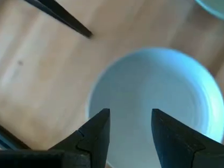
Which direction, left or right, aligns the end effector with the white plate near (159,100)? right
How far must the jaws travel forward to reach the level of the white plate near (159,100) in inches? 6.0
